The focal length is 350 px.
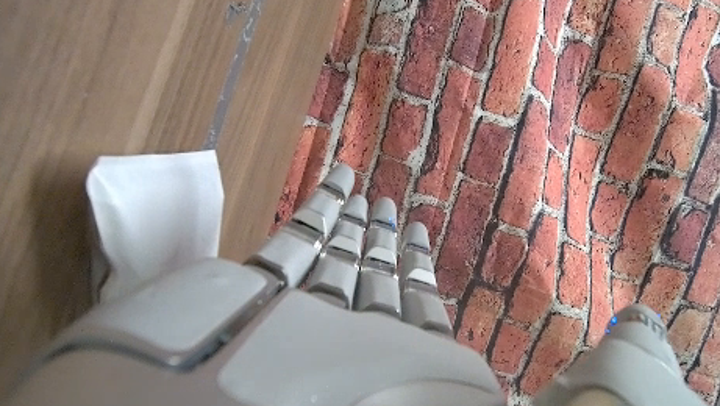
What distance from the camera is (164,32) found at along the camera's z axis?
8.08 inches

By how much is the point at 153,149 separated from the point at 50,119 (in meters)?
0.07

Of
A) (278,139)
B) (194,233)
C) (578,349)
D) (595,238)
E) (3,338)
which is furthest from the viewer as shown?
(595,238)

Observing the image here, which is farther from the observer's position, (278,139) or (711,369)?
(711,369)

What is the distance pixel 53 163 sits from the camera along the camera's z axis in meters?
0.16

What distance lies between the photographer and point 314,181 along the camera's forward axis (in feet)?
1.90

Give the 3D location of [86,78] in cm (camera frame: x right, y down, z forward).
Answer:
(-11.0, -4.6, 16.7)

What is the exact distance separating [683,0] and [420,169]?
535 mm

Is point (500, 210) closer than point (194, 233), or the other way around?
point (194, 233)

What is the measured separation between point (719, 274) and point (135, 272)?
819 mm

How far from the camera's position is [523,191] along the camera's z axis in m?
0.52

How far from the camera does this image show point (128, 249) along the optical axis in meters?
0.17

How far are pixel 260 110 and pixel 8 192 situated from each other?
23.4cm

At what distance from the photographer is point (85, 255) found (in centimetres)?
19.1

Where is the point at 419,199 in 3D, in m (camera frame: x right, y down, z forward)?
(0.098, -0.004, 0.550)

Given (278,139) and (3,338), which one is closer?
(3,338)

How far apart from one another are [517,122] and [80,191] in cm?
51.8

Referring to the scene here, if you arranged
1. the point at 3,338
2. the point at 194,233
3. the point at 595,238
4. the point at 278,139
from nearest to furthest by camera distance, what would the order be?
the point at 3,338, the point at 194,233, the point at 278,139, the point at 595,238

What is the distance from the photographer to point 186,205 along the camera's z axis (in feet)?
0.67

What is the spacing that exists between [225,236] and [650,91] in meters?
0.67

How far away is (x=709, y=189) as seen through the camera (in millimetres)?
515

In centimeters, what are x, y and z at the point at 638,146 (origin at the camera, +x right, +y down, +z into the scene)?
(47.8, -9.2, 54.3)

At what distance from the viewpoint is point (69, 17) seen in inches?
6.01
